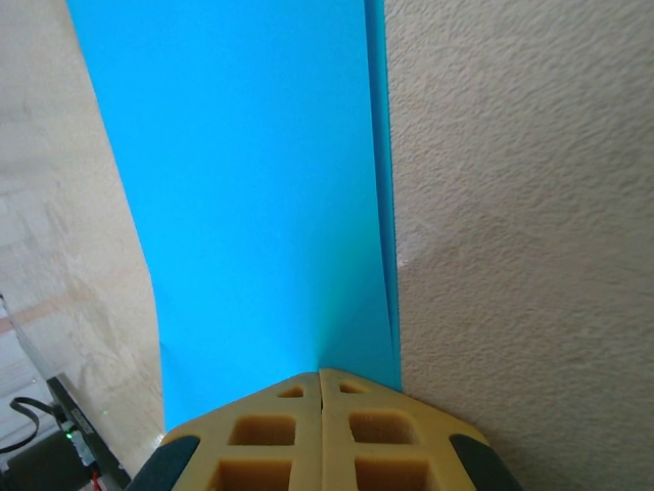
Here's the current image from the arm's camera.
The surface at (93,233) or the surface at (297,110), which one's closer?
the surface at (297,110)

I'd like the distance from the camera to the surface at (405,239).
64 millimetres

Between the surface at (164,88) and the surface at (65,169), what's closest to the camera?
the surface at (164,88)

